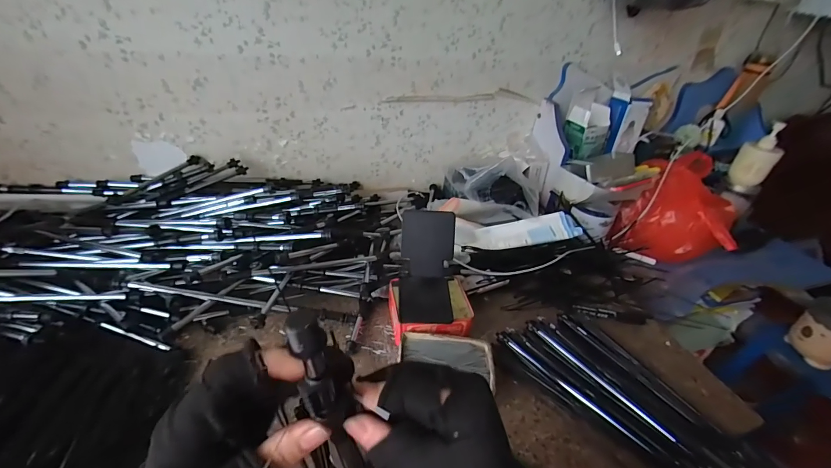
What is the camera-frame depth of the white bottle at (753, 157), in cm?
86.9
